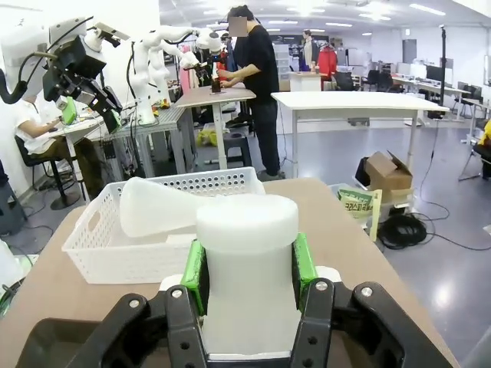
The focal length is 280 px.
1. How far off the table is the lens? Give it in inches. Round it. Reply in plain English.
The camera is at 11 inches.
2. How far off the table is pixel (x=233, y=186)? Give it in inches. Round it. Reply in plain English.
Its height is 2 inches.
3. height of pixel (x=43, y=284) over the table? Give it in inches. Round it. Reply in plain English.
It's 0 inches up.
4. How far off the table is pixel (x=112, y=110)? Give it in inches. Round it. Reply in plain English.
Its height is 9 inches.
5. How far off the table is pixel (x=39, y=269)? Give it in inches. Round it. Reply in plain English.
Its height is 0 inches.
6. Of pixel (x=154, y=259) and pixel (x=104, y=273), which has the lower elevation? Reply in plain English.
Pixel (x=104, y=273) is lower.
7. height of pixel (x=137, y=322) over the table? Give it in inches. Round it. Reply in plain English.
It's 7 inches up.
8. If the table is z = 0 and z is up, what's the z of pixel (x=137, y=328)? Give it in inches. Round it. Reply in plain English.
It's 7 inches up.
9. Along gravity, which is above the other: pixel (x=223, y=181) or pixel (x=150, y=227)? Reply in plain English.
Pixel (x=223, y=181) is higher.
